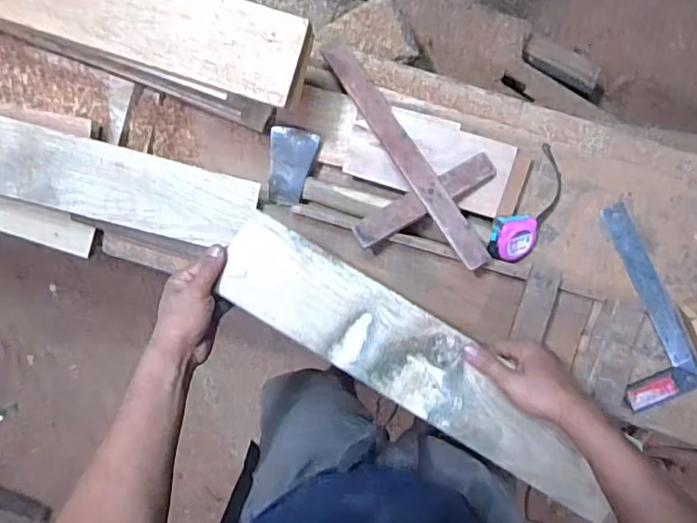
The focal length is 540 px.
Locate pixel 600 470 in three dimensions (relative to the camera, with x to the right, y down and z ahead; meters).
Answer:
(0.254, 0.211, 0.526)

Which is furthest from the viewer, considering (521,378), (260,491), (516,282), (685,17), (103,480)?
(685,17)

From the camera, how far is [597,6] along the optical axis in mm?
1588

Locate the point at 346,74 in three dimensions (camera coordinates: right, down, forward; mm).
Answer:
(-2, -267, 784)

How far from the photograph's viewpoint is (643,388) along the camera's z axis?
807mm

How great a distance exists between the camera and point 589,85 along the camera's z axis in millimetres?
1333

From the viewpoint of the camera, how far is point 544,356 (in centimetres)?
59.2

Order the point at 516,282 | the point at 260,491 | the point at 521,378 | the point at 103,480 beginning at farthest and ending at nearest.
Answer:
the point at 516,282 > the point at 260,491 > the point at 521,378 > the point at 103,480

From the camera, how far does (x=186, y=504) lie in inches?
61.29

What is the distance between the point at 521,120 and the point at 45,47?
0.716m

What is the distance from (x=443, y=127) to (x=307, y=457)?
0.492 m

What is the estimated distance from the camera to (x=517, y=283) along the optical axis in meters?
0.741

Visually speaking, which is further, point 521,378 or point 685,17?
point 685,17

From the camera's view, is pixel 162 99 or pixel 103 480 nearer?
pixel 103 480

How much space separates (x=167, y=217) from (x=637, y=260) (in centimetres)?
69.7

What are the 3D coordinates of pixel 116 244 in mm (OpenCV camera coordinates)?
(-357, -25, 859)

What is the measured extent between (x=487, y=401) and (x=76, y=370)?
140.6 cm

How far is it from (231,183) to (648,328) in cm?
66.2

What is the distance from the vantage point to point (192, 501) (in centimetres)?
155.3

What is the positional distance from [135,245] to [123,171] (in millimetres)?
130

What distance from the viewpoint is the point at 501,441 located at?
602 millimetres

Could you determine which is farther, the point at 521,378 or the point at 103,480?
the point at 521,378

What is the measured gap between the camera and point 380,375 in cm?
62.0
